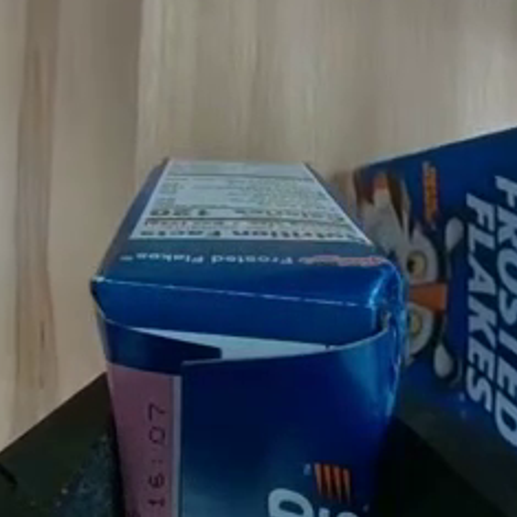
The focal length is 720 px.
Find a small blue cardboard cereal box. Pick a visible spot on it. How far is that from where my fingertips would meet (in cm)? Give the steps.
Where the fingertips would meet: at (258, 411), depth ≈ 10.9 cm
Small blue cardboard cereal box: at (249, 289), depth ≈ 8.5 cm
Forward = object depth − fingertip depth = 8.5 − 10.9 = -2.4 cm
Right of the fingertips ≈ -0.3 cm
Down from the fingertips ≈ -1.8 cm
Straight-line distance = √(forward² + right² + down²) = √((-2.4)² + (-0.3)² + (-1.8)²) = 3.0 cm
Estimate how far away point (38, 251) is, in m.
0.262
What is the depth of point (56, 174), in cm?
26.2
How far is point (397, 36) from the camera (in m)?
0.237
